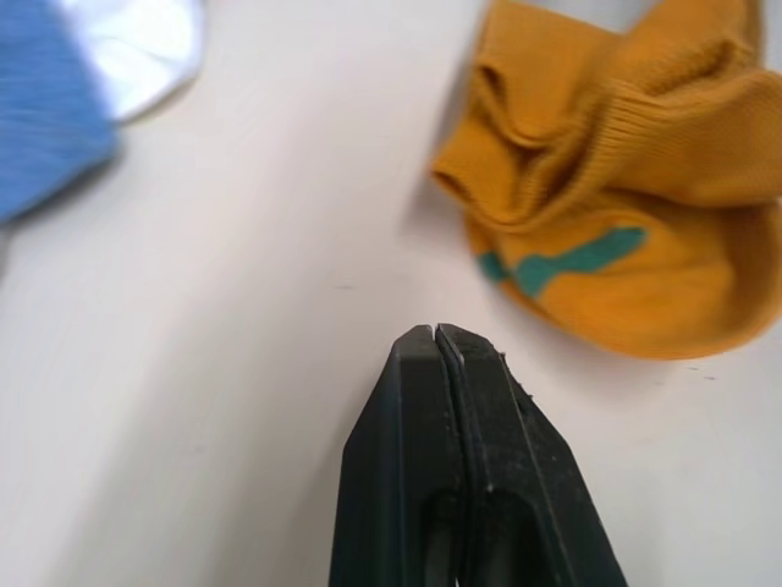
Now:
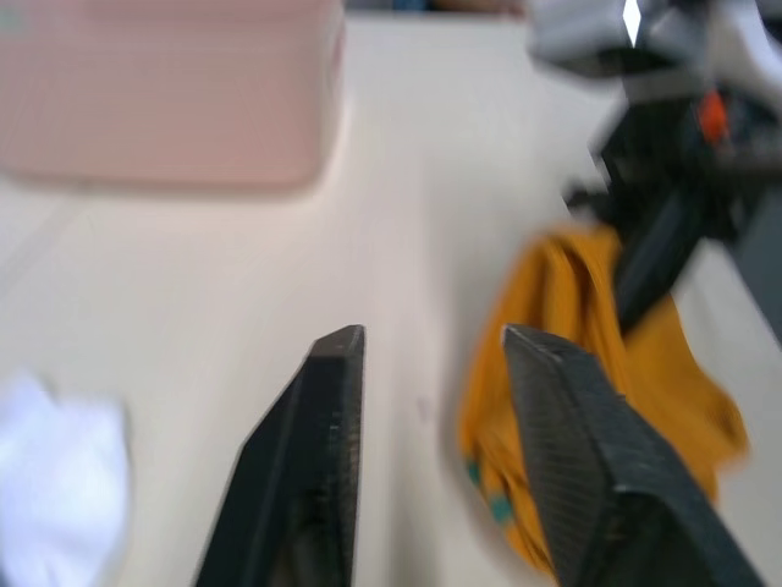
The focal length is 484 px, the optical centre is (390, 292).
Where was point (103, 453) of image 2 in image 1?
out of view
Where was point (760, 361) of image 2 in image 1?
out of view
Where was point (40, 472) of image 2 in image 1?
out of view
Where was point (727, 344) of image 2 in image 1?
out of view
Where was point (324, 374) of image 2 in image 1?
on the gripper
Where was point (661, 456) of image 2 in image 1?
on the gripper
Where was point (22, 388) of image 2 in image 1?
out of view
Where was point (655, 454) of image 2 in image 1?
on the gripper
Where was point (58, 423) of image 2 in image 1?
out of view
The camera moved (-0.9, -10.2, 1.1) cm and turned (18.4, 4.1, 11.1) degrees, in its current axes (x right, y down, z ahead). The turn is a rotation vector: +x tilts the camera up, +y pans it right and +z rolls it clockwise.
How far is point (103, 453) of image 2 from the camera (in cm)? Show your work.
Match in image 1: out of view, so can't triangulate
Depth by eye ≈ 20.5 cm
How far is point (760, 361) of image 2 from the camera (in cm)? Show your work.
Match in image 1: out of view, so can't triangulate
Depth by eye ≈ 23.0 cm
